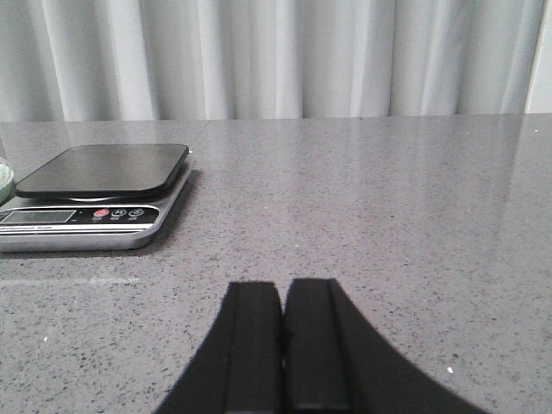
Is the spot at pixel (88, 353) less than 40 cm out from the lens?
yes
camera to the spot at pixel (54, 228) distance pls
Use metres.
0.335 m
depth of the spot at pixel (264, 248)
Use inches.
13.5 in
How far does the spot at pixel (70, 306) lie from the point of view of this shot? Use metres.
0.279 m
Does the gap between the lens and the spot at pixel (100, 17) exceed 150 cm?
no
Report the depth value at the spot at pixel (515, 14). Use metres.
0.713 m
